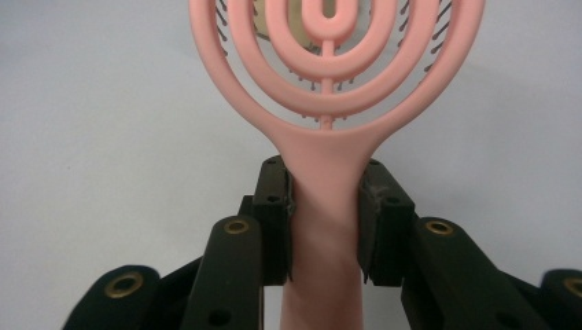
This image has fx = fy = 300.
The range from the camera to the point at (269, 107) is 8.4 in.
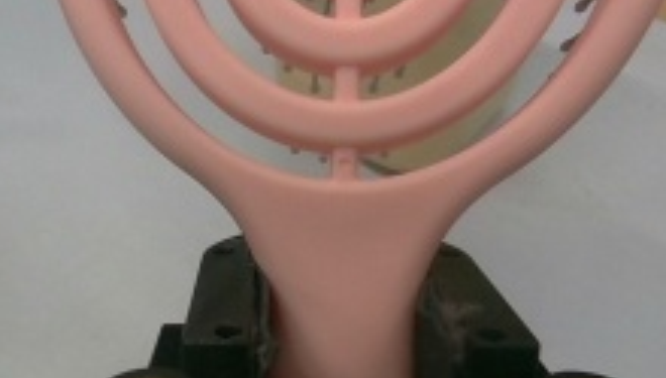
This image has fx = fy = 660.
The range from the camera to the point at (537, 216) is 10.3 in.
